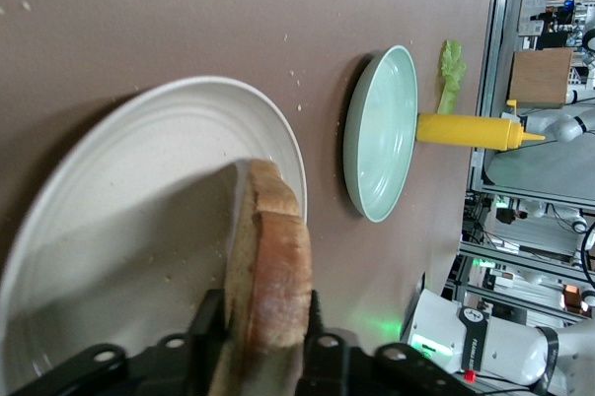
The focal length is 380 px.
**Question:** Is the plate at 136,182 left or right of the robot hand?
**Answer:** Left, no doubt.

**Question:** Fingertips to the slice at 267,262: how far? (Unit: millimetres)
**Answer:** Estimated at 39 millimetres.

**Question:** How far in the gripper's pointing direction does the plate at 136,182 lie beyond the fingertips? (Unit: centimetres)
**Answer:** Around 2.6 centimetres to go.

